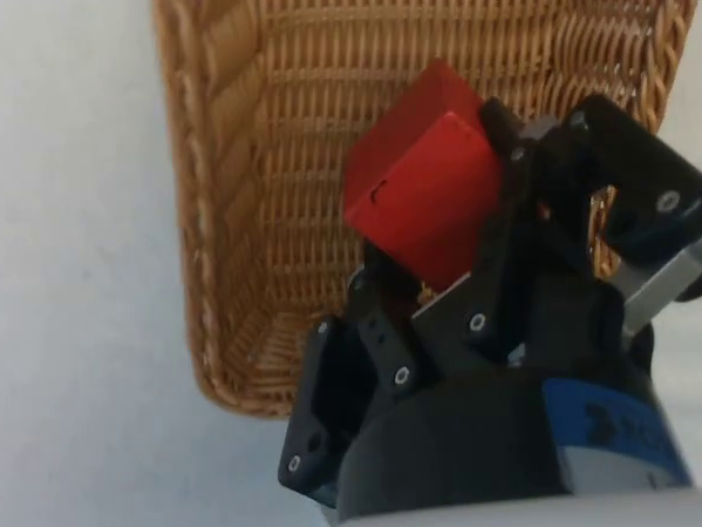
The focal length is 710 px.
Measured from the camera, the closer of point column 300, row 93 and point column 699, row 364 is point column 300, row 93.
Point column 181, row 160 and point column 83, row 98 sit about 76 mm from each other.
From the look of it, point column 260, row 56 is 297 mm from the camera.
From where the picture was taken, point column 90, row 486 is about 457 mm away.
The range from the camera to point column 83, row 98 is 313 mm.
Measured from the camera, point column 124, row 5 is 294 mm away.
The estimated depth of point column 181, row 160 from the camera is 268 mm.
